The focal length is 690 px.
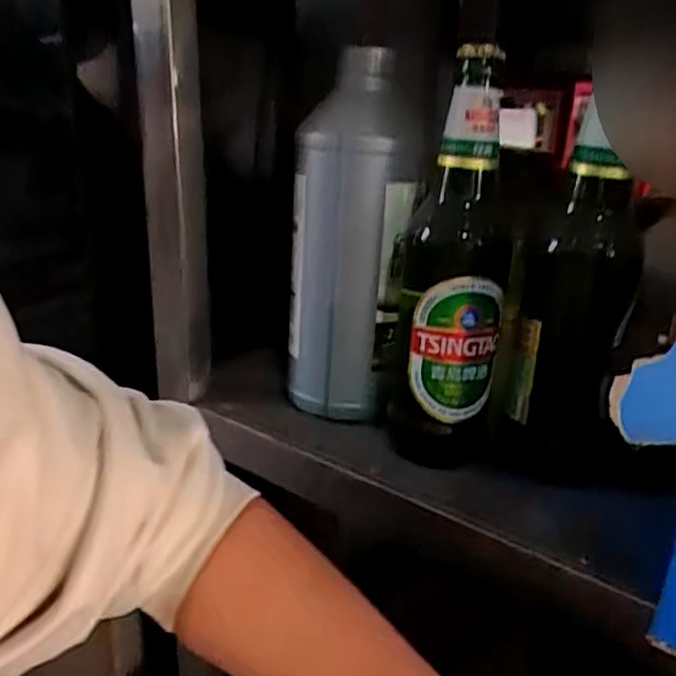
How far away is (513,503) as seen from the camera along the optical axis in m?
0.42

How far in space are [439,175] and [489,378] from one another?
0.446 feet

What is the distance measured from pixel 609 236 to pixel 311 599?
0.863 ft

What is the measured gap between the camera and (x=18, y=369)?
0.816 ft

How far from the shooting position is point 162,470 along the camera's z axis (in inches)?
12.99

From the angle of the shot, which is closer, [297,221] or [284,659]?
[284,659]

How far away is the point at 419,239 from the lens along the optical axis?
44.0cm

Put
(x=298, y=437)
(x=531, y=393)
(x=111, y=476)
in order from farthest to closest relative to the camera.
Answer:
(x=298, y=437), (x=531, y=393), (x=111, y=476)

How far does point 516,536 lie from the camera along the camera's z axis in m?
0.40

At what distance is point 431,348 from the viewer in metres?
0.44

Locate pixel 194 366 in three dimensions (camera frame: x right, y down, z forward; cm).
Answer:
(-12.0, 2.4, 57.5)

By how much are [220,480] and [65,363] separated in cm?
10.4

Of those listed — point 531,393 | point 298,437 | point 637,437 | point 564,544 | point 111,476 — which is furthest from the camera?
point 298,437

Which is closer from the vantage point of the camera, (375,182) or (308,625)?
(308,625)

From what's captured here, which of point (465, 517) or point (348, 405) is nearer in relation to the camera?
point (465, 517)

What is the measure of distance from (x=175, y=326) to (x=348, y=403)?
0.16m

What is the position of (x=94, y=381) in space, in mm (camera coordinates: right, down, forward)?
(-119, 21, 338)

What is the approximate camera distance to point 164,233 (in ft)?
1.68

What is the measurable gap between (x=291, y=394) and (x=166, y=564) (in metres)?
0.20

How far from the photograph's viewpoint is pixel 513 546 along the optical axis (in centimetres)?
39.3

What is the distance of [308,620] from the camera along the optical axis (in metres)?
0.32

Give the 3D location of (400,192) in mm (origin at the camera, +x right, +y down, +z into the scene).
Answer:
(43, -100, 473)

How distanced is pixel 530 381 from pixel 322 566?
7.23 inches
